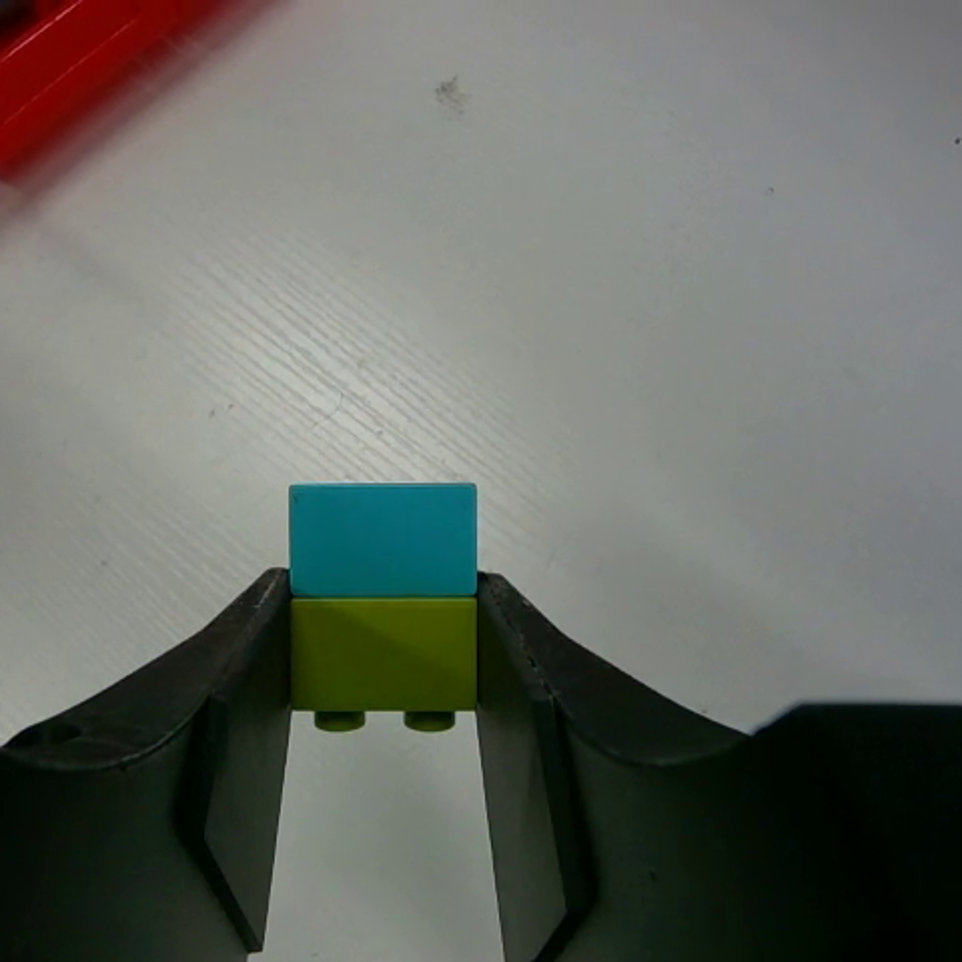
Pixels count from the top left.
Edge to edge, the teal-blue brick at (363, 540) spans 1.8 centimetres.
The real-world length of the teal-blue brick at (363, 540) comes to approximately 3.1 centimetres.
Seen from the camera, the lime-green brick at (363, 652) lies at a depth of 13.1 centimetres.
